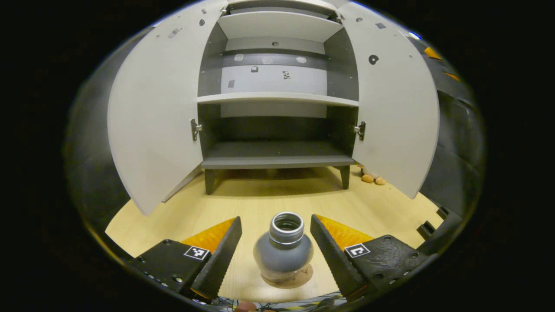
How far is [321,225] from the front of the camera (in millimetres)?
113

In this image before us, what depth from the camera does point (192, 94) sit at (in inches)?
9.78

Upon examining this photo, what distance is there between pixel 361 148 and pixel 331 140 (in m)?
0.203

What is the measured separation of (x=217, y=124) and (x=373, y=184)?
62.3 centimetres

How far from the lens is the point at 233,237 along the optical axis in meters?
0.107

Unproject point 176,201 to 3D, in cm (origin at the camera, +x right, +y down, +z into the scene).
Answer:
(-31.2, 15.1, 32.9)

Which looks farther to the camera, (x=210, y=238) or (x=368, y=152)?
(x=368, y=152)

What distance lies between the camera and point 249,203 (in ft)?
1.168

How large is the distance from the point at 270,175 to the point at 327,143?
25.0 cm

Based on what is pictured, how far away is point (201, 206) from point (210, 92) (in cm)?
42.9

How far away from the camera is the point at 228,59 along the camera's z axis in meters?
0.439

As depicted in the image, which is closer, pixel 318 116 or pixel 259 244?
pixel 259 244

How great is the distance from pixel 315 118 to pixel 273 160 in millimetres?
321

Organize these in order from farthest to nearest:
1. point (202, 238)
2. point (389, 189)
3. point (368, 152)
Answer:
point (389, 189), point (368, 152), point (202, 238)

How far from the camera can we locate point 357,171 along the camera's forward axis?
19.76 inches

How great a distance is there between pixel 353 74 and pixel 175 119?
0.516m

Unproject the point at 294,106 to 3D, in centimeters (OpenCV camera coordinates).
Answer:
(7.1, -23.8, 52.4)

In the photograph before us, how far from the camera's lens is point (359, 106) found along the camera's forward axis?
1.000ft

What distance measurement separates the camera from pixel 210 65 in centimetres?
33.6

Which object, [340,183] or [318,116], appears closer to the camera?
[340,183]

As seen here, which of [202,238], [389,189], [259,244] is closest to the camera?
[202,238]

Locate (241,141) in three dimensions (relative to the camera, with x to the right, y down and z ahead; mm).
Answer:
(-138, -76, 518)

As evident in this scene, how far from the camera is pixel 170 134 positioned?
19.2 centimetres
